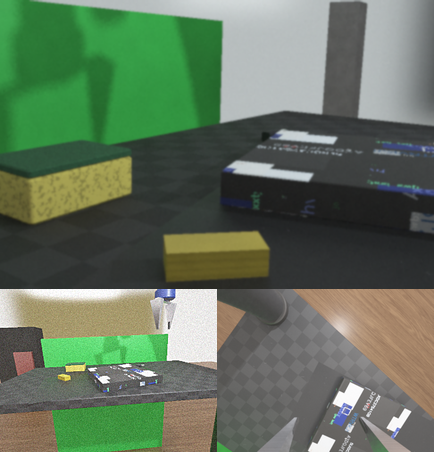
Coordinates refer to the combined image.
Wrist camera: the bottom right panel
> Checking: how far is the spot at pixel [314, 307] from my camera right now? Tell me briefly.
1.130 m from the camera.
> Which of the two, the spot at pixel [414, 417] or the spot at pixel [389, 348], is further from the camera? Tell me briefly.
Farther: the spot at pixel [389, 348]
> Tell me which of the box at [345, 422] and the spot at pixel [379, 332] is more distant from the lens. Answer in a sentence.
My answer is the spot at pixel [379, 332].
